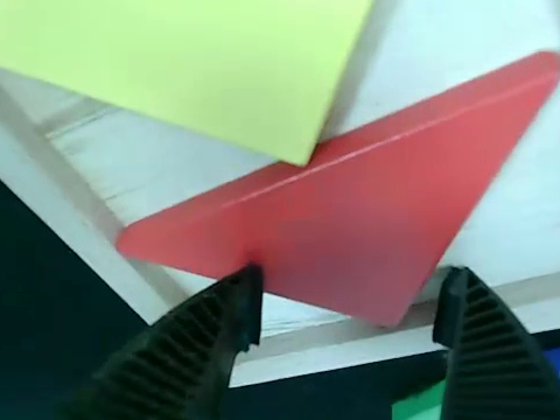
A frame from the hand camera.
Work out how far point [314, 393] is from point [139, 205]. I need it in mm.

I get 85 millimetres.

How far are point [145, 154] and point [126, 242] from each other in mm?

Straight line: 25 millimetres.

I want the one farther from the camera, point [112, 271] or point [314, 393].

point [314, 393]

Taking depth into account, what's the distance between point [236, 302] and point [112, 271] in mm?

They're about 38 millimetres apart.

